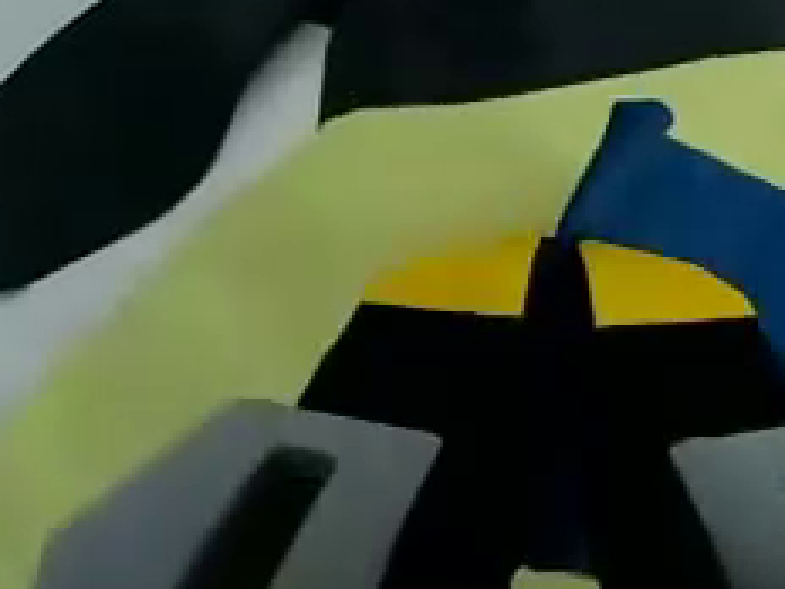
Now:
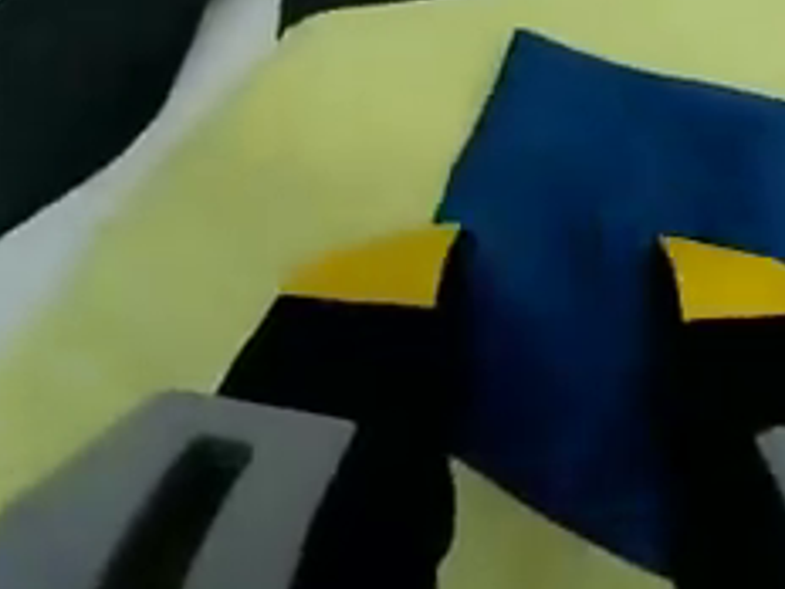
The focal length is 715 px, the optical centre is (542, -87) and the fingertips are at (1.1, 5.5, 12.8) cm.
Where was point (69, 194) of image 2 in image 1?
[111, 246]
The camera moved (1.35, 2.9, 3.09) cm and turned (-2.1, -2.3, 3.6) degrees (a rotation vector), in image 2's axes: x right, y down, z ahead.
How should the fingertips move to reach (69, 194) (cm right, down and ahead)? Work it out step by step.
Match in image 1: (111, 246)
Lens distortion: too large to triangulate
Depth ≈ 16.8 cm
Right of the camera ≈ -14.2 cm
Down from the camera ≈ 8.4 cm
Offset = (right, down, depth) − fingertips = (-14.2, 8.4, 16.8) − (1.1, 5.5, 12.8) = (-15.3, 2.9, 4.0) cm
Between the fingers? no
